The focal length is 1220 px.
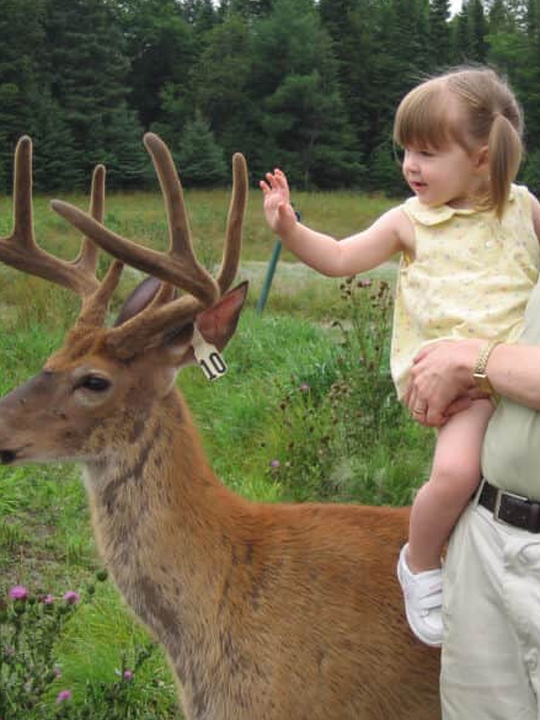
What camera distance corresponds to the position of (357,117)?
6502 centimetres

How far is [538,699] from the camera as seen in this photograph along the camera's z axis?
7.47ft

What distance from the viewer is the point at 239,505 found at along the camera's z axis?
3466 mm

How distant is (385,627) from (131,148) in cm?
4885

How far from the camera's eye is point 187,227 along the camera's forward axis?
361 centimetres

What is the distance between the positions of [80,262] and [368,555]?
146cm

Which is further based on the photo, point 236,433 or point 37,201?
point 37,201

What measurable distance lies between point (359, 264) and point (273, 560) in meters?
0.83

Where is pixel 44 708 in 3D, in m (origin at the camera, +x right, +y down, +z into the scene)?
(-0.65, 1.01, 3.63)

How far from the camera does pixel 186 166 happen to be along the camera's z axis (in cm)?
4770

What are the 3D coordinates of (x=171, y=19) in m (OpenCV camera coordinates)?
(-5.79, -20.07, 71.67)

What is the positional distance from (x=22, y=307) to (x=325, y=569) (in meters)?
9.08

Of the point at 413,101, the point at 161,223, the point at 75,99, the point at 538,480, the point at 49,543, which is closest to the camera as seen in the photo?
the point at 538,480

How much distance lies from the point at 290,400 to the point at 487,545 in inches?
205

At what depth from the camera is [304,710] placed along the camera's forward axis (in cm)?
304

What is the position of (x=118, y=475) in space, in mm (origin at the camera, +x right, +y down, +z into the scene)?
(-415, 317, 3392)

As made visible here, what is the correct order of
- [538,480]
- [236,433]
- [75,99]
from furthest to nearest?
[75,99] → [236,433] → [538,480]

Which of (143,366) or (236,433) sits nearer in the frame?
(143,366)

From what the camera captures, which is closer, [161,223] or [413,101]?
[413,101]

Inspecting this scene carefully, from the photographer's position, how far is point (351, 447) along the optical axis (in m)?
7.04

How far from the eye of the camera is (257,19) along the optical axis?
226ft

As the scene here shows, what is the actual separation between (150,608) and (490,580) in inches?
47.2

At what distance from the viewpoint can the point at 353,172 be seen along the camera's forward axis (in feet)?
197
